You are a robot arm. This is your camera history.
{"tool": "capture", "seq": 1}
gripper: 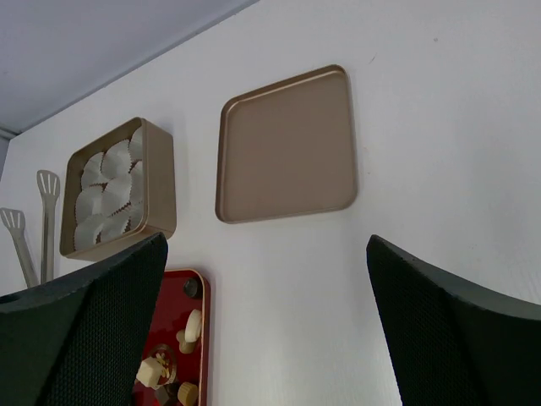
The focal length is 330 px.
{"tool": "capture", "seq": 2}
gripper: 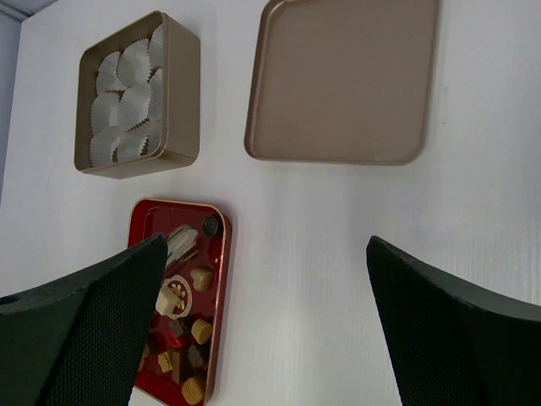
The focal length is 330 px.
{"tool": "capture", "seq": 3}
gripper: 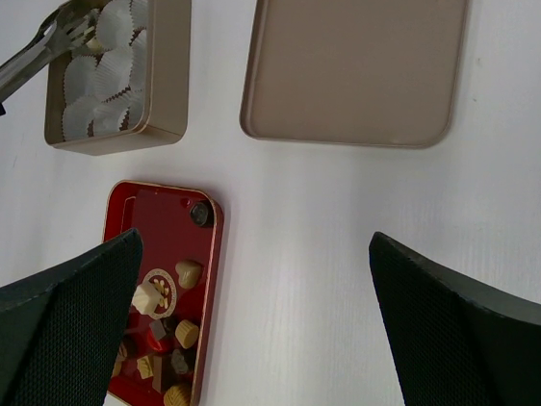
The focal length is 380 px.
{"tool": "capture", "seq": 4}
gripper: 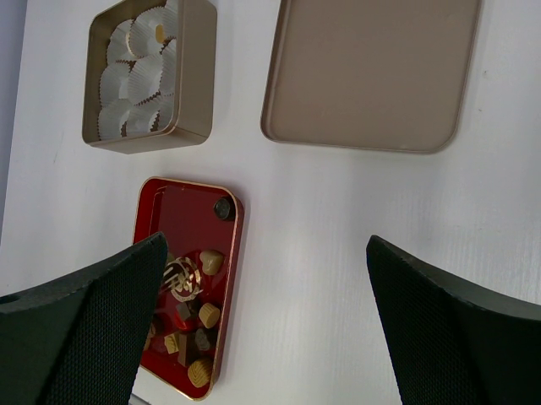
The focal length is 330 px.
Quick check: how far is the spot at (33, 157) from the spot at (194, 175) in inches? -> ~17 in
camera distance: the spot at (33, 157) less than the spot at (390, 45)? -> No
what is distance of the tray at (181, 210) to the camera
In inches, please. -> ~16 in
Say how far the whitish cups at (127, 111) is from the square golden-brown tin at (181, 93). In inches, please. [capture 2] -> ~4 in
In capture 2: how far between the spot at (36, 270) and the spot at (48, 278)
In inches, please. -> ~2 in
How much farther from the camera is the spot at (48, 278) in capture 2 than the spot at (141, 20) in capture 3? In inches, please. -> 6 in
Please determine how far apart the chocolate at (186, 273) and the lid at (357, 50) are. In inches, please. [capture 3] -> ~10 in
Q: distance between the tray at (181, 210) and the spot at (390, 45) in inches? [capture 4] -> ~12 in
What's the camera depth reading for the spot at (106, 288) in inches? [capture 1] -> ~4 in
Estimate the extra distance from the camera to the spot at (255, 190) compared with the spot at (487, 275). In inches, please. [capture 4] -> ~5 in
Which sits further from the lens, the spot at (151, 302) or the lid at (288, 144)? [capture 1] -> The lid at (288, 144)
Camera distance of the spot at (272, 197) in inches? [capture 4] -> ~14 in
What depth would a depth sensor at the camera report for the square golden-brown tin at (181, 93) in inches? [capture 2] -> ~16 in
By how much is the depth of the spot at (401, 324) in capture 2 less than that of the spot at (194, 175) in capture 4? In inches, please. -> 12 in
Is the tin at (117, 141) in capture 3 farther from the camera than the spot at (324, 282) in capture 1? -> Yes
